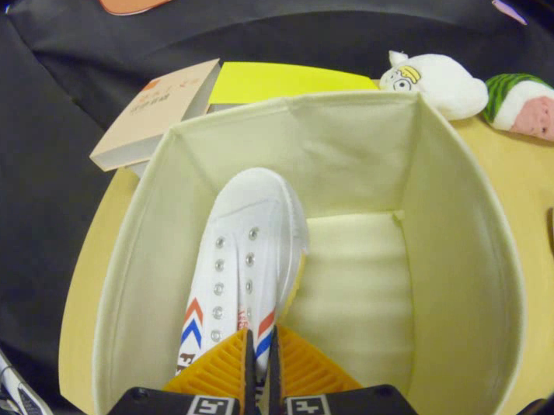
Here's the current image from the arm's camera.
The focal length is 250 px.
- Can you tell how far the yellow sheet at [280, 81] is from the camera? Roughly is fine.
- 33 cm
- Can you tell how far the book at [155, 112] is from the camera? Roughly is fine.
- 29 cm
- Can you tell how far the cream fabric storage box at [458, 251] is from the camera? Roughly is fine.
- 12 cm
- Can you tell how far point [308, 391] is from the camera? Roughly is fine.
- 7 cm
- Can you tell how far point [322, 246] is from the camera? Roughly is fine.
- 26 cm
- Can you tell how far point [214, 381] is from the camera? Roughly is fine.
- 8 cm
